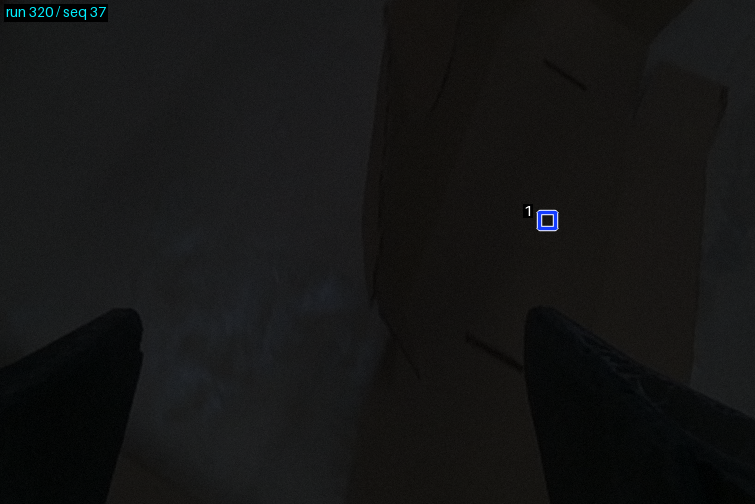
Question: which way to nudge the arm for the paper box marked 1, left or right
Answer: right

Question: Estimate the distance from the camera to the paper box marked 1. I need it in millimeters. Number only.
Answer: 350

